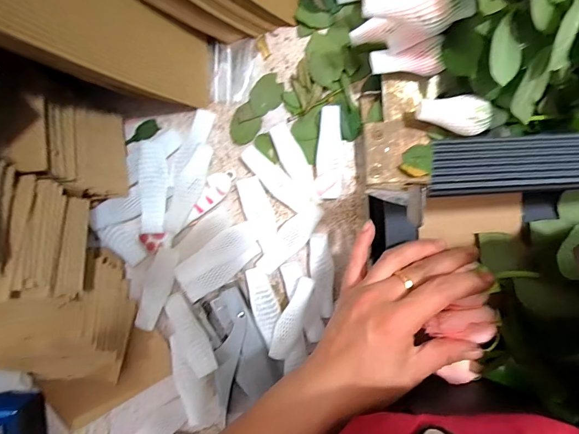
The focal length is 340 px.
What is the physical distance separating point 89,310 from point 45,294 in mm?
78

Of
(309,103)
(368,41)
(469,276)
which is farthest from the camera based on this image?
(309,103)

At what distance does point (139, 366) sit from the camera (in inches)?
14.67

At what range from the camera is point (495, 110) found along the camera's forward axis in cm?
28.9

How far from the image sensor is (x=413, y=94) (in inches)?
12.81

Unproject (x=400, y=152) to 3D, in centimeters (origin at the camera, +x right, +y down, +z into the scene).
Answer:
(10.9, -6.3, 32.6)

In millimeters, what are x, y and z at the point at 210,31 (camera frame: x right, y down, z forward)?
(-74, -177, 337)

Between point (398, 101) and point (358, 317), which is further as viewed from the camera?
point (398, 101)

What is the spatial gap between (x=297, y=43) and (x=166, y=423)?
0.418 meters

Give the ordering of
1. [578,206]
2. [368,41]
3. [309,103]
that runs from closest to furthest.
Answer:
[578,206] → [368,41] → [309,103]

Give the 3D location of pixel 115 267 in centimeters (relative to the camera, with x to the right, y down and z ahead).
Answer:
(-17.7, 5.2, 37.2)

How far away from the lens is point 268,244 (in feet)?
1.192

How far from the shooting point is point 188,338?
14.00 inches

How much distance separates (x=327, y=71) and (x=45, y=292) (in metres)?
0.301

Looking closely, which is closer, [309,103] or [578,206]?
[578,206]

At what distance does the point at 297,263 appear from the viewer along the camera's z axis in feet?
1.177

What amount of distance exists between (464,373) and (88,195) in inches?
13.30

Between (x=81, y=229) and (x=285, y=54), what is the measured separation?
25.0 cm

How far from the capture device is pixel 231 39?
35.1 centimetres

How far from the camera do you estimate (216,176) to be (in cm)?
34.8

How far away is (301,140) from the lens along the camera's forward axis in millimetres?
350

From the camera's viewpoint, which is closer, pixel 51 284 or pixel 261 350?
pixel 51 284

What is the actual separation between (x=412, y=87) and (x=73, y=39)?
0.275 metres
